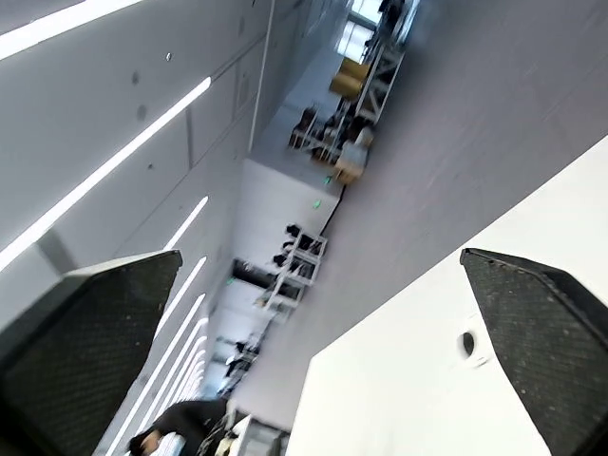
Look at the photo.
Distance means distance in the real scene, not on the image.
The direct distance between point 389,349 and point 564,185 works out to 13 inches.
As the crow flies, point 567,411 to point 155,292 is 4 inches.
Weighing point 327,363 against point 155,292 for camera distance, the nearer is point 155,292.
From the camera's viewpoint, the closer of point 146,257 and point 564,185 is point 146,257.
